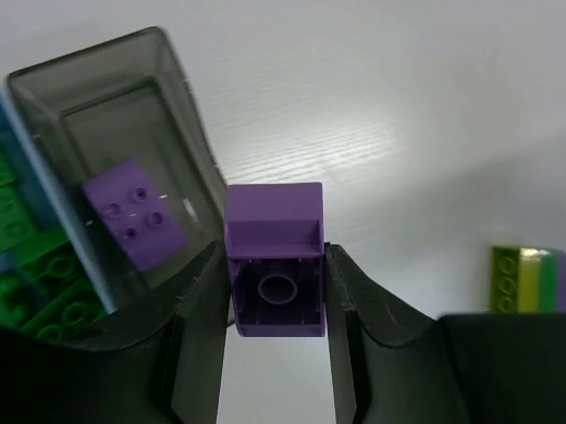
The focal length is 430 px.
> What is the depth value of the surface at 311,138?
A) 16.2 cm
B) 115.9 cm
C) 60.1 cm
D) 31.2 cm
D
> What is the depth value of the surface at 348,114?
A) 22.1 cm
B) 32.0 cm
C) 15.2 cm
B
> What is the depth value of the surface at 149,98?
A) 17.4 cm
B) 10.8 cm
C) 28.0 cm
C
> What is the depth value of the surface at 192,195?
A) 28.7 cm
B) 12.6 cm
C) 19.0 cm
A
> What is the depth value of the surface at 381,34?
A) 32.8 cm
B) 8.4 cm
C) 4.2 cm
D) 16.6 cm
A
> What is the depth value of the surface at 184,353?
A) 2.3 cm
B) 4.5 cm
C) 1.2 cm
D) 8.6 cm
D
